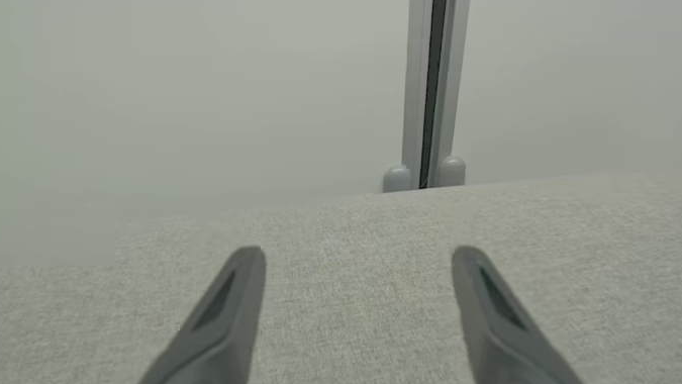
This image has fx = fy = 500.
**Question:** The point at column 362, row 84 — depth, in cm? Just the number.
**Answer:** 64.0

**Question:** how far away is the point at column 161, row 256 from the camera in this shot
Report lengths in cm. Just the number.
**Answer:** 27.6

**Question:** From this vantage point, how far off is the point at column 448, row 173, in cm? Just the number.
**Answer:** 72.7

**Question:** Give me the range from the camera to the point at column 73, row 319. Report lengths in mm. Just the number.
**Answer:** 222

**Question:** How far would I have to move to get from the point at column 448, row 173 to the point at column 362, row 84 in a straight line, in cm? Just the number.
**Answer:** 18.9

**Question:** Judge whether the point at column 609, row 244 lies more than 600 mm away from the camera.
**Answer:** no

